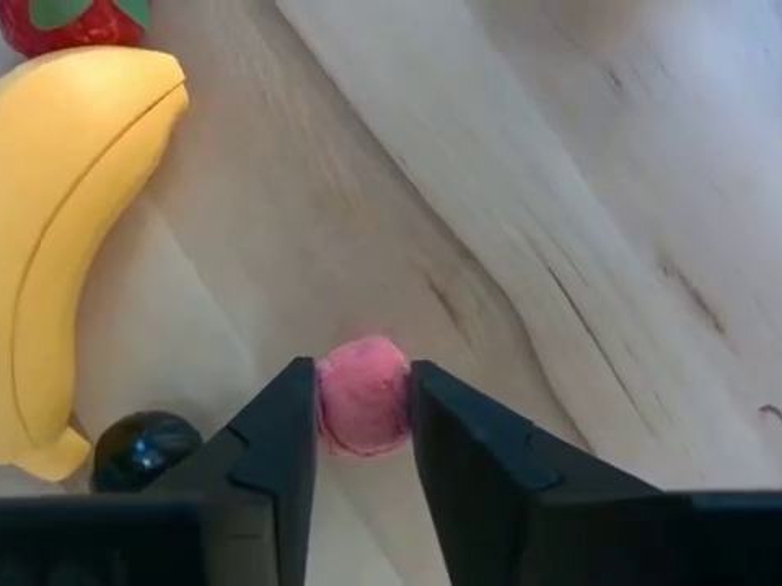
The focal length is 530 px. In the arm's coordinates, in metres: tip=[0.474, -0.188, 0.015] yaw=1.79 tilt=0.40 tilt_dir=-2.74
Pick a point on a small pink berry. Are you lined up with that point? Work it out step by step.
Small pink berry: pixel (362, 396)
Spot straight below the gripper: (376, 380)
Offset right in the image ≈ -0.003 m
Offset up in the image ≈ -0.002 m
Image right, in the arm's axes = (cos(yaw), sin(yaw)) = (cos(1.79), sin(1.79)) = (-0.217, 0.976)
Image up, in the arm's axes = (-sin(yaw), cos(yaw)) = (-0.976, -0.217)
Move = offset right · image right + offset up · image up = -0.003 · (-0.217, 0.976) + (-0.002) · (-0.976, -0.217) = (0.003, -0.002) m
Target = tip + move = (0.474, -0.188) + (0.003, -0.002) = (0.477, -0.190) m
Distance to move = √(0.003² + (-0.002)²) = 0.004 m
Lined up (within 0.02 m)? 0.004 < 0.02, so yes
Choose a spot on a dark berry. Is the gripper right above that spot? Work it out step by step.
Dark berry: pixel (140, 451)
Spot straight below the gripper: (376, 380)
Offset right in the image ≈ -0.048 m
Offset up in the image ≈ -0.014 m
Image right, in the arm's axes = (cos(yaw), sin(yaw)) = (cos(1.79), sin(1.79)) = (-0.217, 0.976)
Image up, in the arm's axes = (-sin(yaw), cos(yaw)) = (-0.976, -0.217)
Move = offset right · image right + offset up · image up = -0.048 · (-0.217, 0.976) + (-0.014) · (-0.976, -0.217) = (0.024, -0.044) m
Target = tip + move = (0.474, -0.188) + (0.024, -0.044) = (0.498, -0.232) m
Distance to move = √(0.024² + (-0.044)²) = 0.050 m
Lined up (within 0.02 m)? 0.050 ≥ 0.02, so no
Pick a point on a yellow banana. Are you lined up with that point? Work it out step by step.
Yellow banana: pixel (20, 259)
Spot straight below the gripper: (376, 380)
Offset right in the image ≈ -0.067 m
Offset up in the image ≈ 0.024 m
Image right, in the arm's axes = (cos(yaw), sin(yaw)) = (cos(1.79), sin(1.79)) = (-0.217, 0.976)
Image up, in the arm's axes = (-sin(yaw), cos(yaw)) = (-0.976, -0.217)
Move = offset right · image right + offset up · image up = -0.067 · (-0.217, 0.976) + 0.024 · (-0.976, -0.217) = (-0.009, -0.071) m
Target = tip + move = (0.474, -0.188) + (-0.009, -0.071) = (0.465, -0.259) m
Distance to move = √((-0.009)² + (-0.071)²) = 0.072 m
Lined up (within 0.02 m)? 0.072 ≥ 0.02, so no
